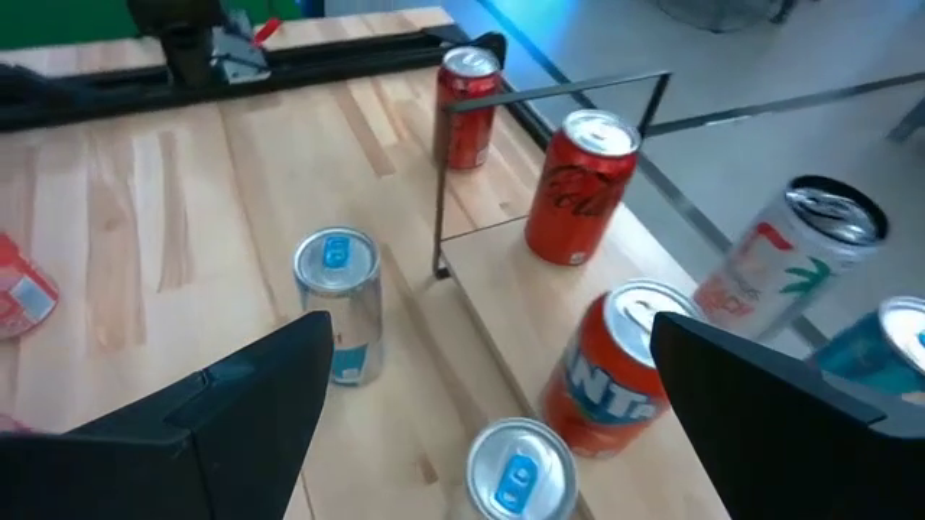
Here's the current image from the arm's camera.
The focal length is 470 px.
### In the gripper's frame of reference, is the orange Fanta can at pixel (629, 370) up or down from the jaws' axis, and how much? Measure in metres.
down by 0.076 metres

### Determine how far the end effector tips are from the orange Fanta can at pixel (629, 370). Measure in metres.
0.143 metres

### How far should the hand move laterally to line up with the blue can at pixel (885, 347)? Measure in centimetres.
right by 20.1 centimetres

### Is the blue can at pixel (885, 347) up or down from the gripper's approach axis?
down

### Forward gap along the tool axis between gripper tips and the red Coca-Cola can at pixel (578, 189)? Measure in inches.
9.3 inches

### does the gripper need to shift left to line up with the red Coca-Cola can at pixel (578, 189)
nope

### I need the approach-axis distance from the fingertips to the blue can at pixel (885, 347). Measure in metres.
0.105 metres

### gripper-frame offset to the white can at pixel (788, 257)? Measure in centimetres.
right by 17.3 centimetres, down by 3.6 centimetres and forward by 14.6 centimetres

